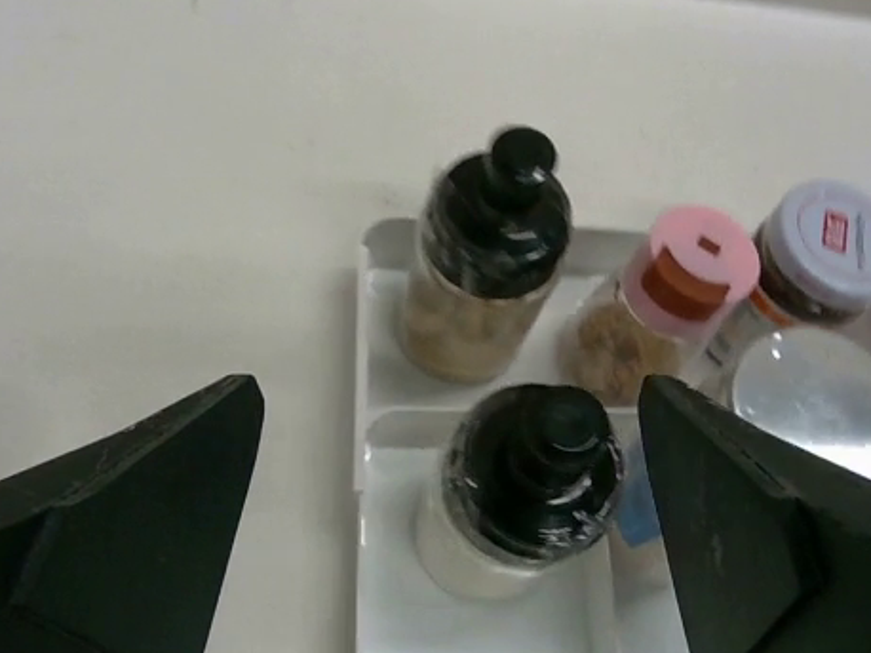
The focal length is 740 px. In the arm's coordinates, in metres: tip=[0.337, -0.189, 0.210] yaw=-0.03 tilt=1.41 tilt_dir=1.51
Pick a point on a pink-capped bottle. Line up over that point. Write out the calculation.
Pink-capped bottle: at (651, 316)
Going straight down, the gripper lands at: (378, 578)
Gap right in the image ≈ 0.100 m
Gap up in the image ≈ 0.090 m
Image right, in the arm's axes = (cos(yaw), sin(yaw)) = (cos(-0.03), sin(-0.03)) = (1.000, -0.030)
Image up, in the arm's axes = (-sin(yaw), cos(yaw)) = (0.030, 1.000)
Move = gap right * image right + gap up * image up = 0.100 * (1.000, -0.030) + 0.090 * (0.030, 1.000) = (0.103, 0.087) m
Goal = tip + move = (0.337, -0.189) + (0.103, 0.087) = (0.440, -0.102) m
Length of the move = sqrt(0.103^2 + 0.087^2) = 0.135 m
Lined up already (within 0.02 m)? 0.135 >= 0.02, so no
